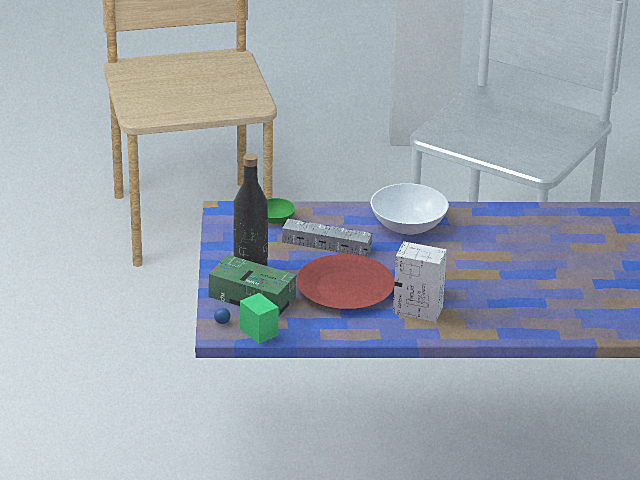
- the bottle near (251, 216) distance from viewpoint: 3.96 meters
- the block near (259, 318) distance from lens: 3.82 meters
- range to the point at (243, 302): 3.85 meters
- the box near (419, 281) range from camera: 3.89 meters
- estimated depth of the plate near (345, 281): 4.05 meters
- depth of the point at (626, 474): 4.45 meters
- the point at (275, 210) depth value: 4.30 meters
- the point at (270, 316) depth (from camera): 3.84 meters
